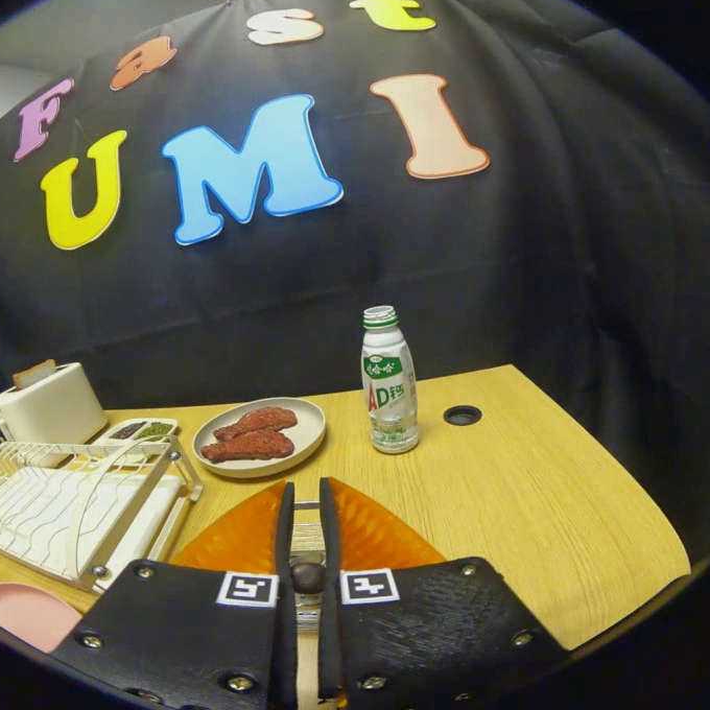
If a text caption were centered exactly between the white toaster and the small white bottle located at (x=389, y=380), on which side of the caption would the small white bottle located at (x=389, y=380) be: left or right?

right

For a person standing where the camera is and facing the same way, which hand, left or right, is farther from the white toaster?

right

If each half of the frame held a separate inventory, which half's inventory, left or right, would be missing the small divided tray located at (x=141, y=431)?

right

